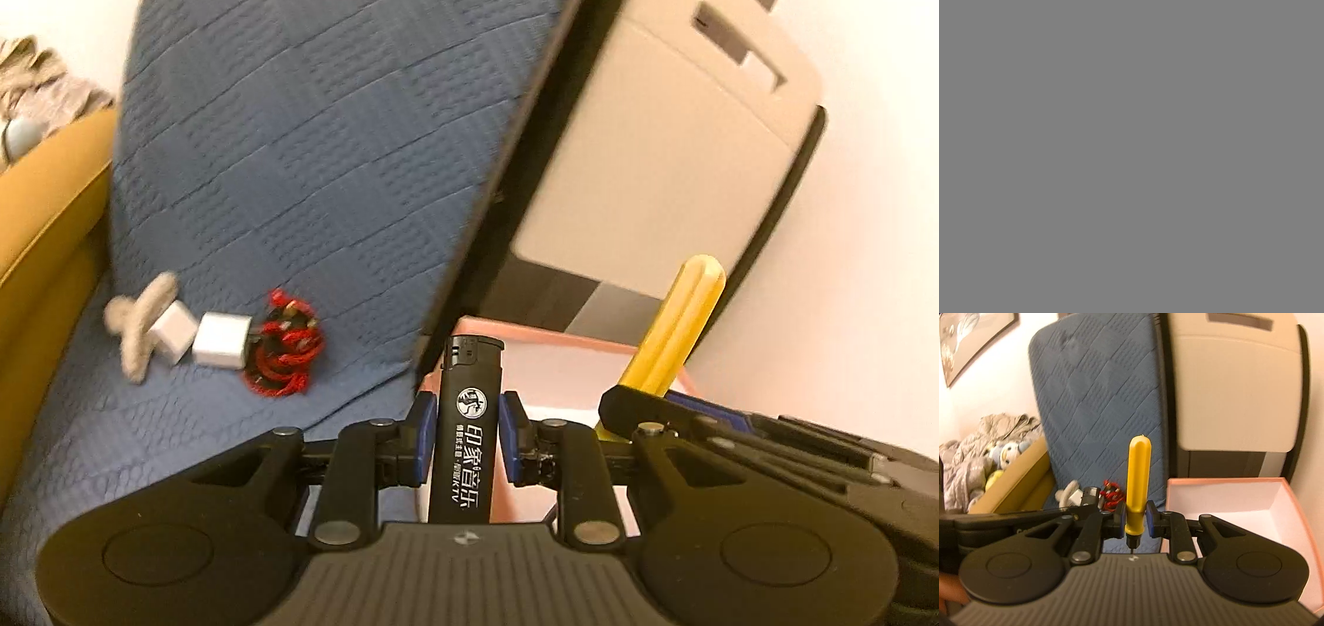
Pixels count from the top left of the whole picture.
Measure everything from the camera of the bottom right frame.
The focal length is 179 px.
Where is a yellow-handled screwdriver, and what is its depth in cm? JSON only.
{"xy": [1138, 481], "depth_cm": 11.1}
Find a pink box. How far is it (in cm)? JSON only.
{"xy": [1240, 498], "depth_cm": 37.1}
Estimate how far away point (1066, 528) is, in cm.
7.4
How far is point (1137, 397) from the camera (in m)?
0.353
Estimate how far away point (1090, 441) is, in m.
0.441
